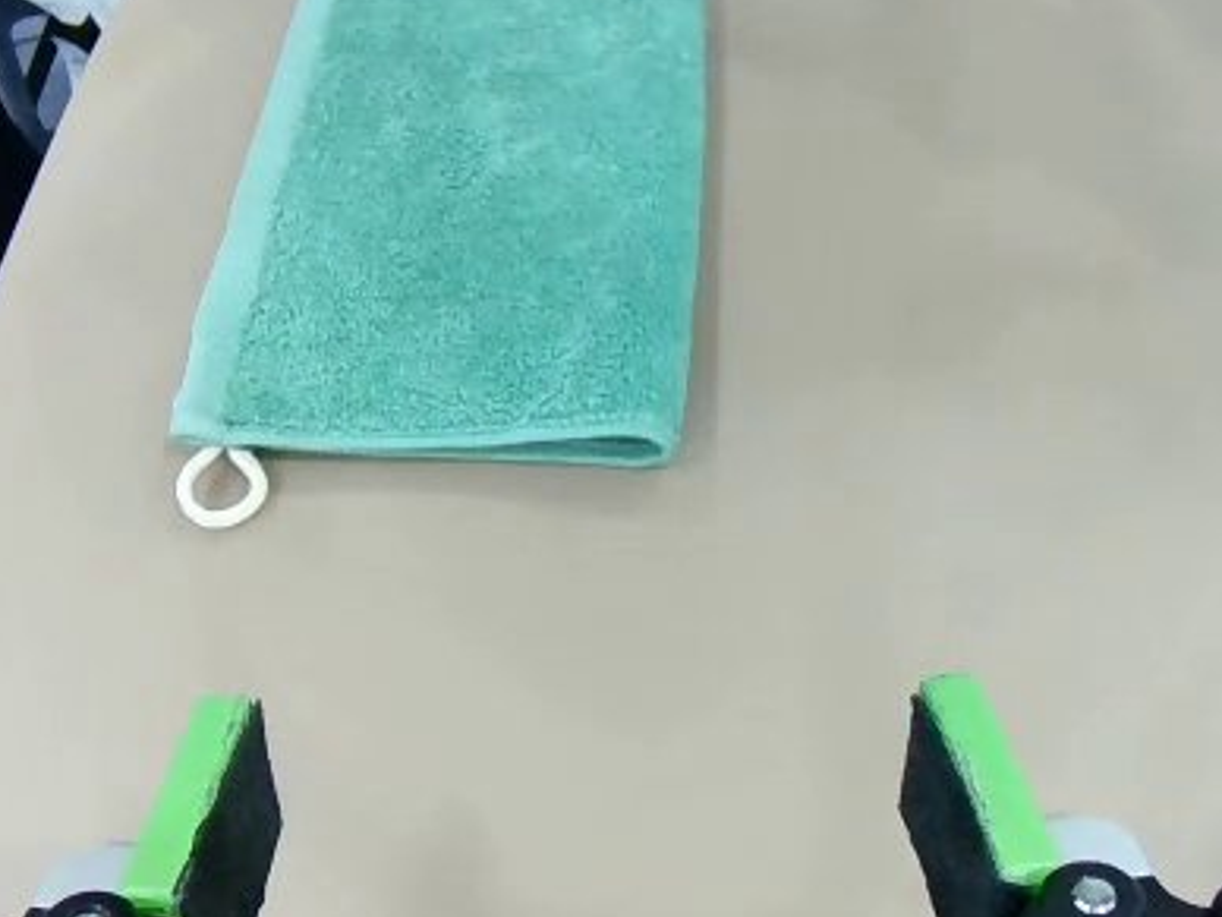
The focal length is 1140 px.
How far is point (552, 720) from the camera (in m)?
0.330
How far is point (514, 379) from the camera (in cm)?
38.3
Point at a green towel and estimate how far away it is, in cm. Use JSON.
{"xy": [455, 269], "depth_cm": 40.3}
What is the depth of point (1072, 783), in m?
0.312
